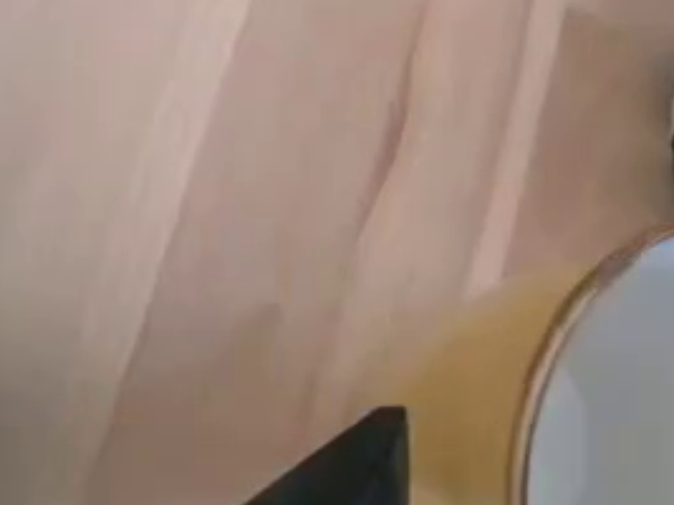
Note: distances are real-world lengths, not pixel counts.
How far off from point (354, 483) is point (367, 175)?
0.17 m

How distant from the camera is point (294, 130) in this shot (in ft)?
0.78

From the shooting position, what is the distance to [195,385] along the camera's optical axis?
0.22 m

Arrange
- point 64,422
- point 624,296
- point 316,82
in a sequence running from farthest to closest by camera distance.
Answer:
point 316,82 > point 64,422 > point 624,296

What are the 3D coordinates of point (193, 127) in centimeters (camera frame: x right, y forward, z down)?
(-3.7, 22.8, -3.3)

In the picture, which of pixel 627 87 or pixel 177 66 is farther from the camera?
pixel 627 87

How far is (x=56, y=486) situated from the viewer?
0.20 meters

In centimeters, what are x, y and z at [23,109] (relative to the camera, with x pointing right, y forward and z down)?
(-7.6, 21.8, -3.5)

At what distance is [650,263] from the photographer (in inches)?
4.94

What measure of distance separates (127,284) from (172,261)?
0.041ft

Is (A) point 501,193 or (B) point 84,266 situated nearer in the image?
(B) point 84,266

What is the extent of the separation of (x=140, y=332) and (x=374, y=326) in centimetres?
6.3

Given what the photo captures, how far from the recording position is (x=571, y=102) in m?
0.26

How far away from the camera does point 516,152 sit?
0.26 metres

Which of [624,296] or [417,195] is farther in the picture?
[417,195]

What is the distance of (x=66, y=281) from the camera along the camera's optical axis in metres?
0.21

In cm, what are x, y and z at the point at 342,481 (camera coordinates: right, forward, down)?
(0.1, 8.0, 2.3)

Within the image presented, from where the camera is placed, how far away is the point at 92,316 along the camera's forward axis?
214 millimetres

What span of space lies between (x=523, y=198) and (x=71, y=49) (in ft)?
0.44

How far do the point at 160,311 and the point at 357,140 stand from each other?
0.242 ft

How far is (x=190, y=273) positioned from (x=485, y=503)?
121 millimetres

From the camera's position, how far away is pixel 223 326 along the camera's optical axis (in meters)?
0.22

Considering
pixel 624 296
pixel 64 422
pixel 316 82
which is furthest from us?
pixel 316 82
